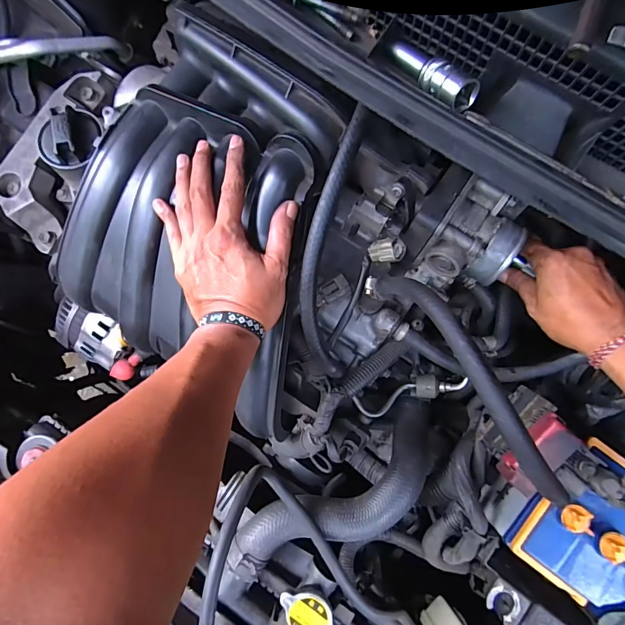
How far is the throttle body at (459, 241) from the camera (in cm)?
37.6
